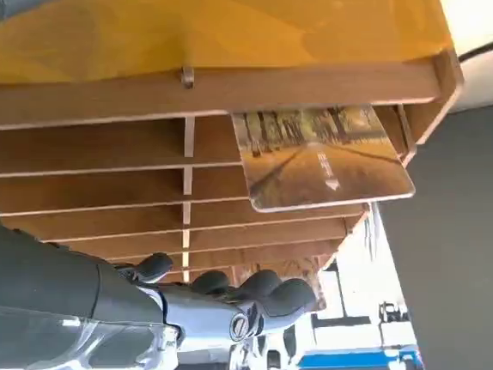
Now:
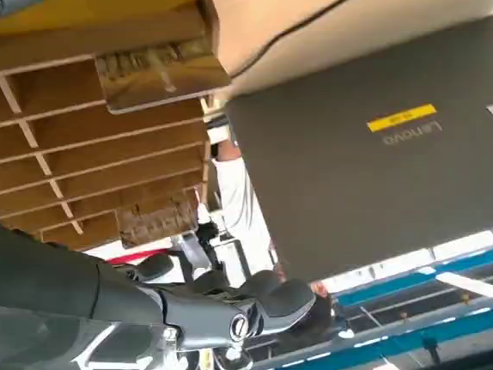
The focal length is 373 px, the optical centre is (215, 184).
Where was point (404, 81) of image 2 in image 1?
out of view
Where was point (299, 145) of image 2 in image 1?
[462, 201]
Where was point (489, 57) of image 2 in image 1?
out of view
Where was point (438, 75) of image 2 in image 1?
out of view
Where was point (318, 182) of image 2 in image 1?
[489, 259]
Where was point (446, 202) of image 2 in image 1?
out of view
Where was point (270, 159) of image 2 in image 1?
[417, 213]
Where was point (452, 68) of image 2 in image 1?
out of view
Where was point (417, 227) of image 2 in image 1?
out of view
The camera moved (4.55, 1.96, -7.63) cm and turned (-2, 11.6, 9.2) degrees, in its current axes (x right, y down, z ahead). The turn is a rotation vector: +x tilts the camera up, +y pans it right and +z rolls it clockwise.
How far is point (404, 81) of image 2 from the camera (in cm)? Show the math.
Same point in image 1: out of view, so can't triangulate
Depth by eye: about 43.7 cm
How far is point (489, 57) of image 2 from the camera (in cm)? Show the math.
Same point in image 1: out of view, so can't triangulate
Depth by eye: about 42.8 cm
